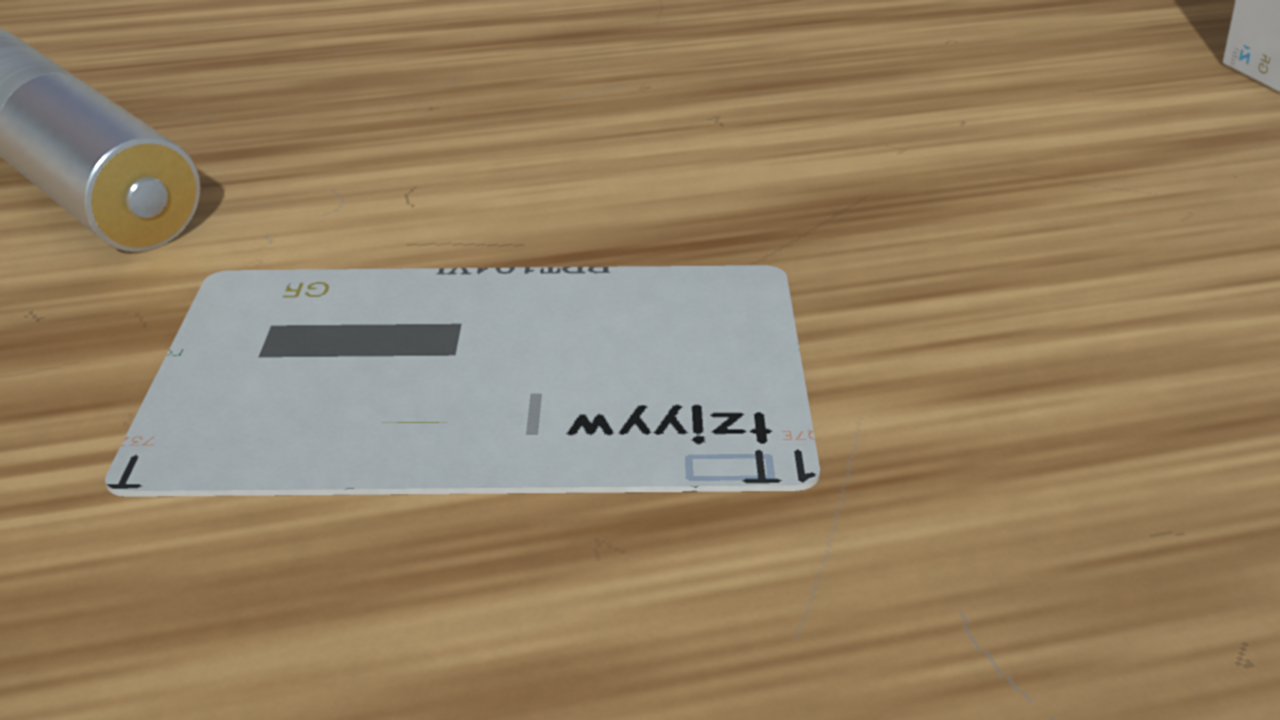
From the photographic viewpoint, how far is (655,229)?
0.234m

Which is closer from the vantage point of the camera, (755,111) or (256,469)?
(256,469)

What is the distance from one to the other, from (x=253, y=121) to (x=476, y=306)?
8.4 cm

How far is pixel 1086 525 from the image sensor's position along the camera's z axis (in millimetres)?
171

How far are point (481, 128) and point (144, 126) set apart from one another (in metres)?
0.062

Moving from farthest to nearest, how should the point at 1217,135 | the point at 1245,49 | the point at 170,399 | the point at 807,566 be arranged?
the point at 1245,49 > the point at 1217,135 > the point at 170,399 > the point at 807,566

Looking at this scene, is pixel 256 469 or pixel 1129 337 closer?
pixel 256 469

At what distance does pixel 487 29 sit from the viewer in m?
0.311

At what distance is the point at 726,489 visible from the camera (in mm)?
177

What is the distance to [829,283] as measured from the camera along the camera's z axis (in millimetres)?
219

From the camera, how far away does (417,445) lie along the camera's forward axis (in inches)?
7.24

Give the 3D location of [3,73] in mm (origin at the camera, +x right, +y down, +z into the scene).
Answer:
(-105, -47, 245)

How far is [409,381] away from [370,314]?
0.063ft

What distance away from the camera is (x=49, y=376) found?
0.200 m

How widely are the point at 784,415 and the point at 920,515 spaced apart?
0.95 inches

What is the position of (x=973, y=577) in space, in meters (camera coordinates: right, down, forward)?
(0.037, 0.024, 0.163)

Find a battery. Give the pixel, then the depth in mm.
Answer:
[92, 153], 220 mm

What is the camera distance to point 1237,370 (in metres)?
0.198
